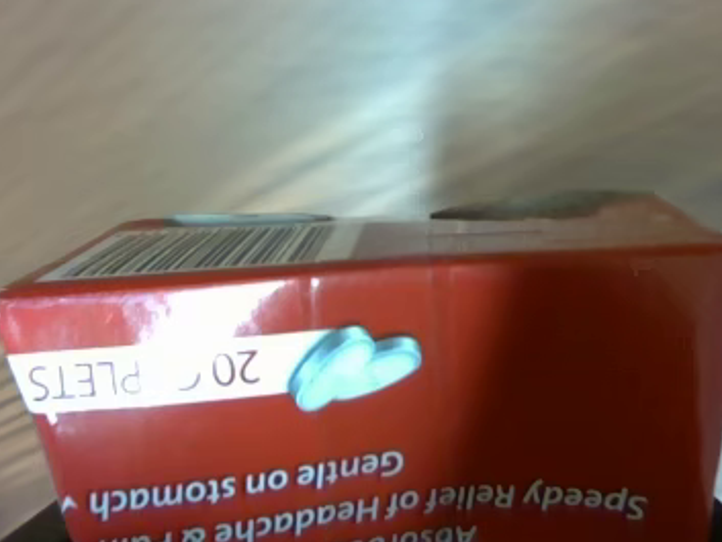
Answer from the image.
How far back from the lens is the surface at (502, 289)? 5.7 centimetres.
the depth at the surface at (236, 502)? 6.4 centimetres.
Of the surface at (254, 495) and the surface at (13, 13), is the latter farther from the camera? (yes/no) Yes.
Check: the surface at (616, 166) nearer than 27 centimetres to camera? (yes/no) Yes.
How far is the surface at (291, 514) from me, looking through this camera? 6.4 centimetres.
